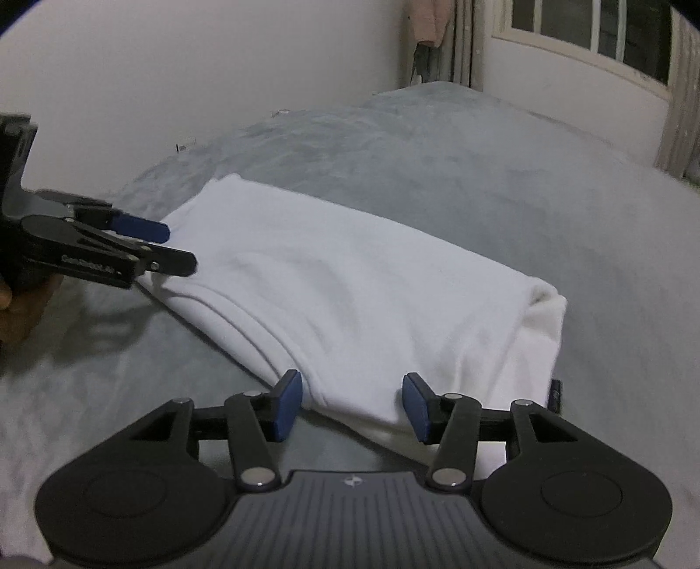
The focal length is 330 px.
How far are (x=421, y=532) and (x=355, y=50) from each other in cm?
214.6

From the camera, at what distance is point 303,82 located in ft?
4.37

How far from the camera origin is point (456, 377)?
136 millimetres

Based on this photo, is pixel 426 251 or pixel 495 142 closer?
pixel 426 251

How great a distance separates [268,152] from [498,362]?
425 millimetres

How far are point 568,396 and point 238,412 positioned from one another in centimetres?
18.2

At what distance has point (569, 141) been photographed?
2.216 feet

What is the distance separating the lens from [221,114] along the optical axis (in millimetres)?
1072

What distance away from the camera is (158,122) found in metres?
0.86

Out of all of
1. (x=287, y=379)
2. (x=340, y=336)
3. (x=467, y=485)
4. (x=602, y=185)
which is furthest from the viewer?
(x=602, y=185)

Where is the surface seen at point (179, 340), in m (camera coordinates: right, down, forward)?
(-0.114, 0.023, 0.189)

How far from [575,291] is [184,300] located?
30.4cm

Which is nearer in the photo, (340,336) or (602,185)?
(340,336)

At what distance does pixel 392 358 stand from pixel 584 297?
194mm

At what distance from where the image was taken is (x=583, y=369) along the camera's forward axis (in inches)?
6.80

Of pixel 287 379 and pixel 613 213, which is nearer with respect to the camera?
pixel 287 379

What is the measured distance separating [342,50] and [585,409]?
199.2 centimetres

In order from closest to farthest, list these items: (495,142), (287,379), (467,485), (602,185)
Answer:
(467,485)
(287,379)
(602,185)
(495,142)

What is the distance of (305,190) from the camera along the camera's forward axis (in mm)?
342

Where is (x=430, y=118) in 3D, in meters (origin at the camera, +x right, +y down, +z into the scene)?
(0.180, -0.432, 0.648)

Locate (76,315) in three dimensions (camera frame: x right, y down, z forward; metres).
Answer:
(-0.233, 0.009, 0.198)

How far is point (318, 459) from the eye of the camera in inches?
5.57

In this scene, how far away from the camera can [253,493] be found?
5.3 centimetres
